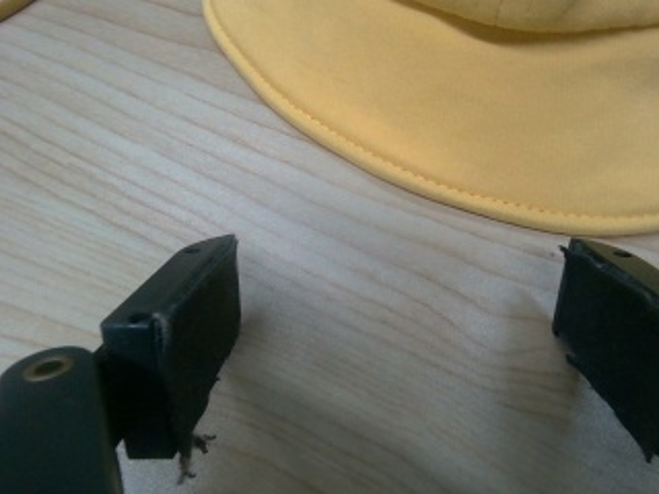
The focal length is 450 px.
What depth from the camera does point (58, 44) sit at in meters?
0.158

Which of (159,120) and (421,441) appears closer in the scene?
(421,441)

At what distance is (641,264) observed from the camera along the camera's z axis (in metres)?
0.074

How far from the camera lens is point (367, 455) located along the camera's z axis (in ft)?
0.299

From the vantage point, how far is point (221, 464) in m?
0.092

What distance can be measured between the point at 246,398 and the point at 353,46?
0.093 metres

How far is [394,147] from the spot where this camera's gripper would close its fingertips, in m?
0.034

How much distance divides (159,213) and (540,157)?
0.100 m

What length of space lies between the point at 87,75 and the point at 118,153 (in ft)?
0.125

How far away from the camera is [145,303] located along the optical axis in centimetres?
6.7

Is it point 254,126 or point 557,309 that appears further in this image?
point 254,126

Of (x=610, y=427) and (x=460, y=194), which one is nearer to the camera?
(x=610, y=427)

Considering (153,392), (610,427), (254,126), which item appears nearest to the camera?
(153,392)

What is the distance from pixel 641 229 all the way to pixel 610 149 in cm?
2.2

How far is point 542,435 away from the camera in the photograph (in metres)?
0.091

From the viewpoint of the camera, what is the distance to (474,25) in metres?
0.105

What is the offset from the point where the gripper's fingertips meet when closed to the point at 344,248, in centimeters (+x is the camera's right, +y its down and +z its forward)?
(-1.1, -0.6, 0.3)

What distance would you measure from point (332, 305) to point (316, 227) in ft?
0.073

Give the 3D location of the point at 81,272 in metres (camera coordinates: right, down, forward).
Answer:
(-0.062, 0.006, 0.115)

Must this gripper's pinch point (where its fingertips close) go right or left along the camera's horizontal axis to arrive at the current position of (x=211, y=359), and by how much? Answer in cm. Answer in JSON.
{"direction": "left", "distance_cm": 3.5}

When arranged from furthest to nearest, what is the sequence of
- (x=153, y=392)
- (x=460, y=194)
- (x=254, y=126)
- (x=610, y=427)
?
1. (x=254, y=126)
2. (x=460, y=194)
3. (x=610, y=427)
4. (x=153, y=392)

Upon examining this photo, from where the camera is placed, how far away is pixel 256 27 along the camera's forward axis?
0.456 ft

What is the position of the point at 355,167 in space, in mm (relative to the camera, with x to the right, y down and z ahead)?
(7, -22, 126)

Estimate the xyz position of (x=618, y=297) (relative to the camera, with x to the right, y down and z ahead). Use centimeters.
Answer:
(4.7, 0.8, 7.0)

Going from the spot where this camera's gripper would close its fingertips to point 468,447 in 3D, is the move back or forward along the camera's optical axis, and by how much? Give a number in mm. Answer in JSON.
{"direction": "back", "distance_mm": 21}

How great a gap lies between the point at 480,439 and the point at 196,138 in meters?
0.110

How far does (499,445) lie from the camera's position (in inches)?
3.56
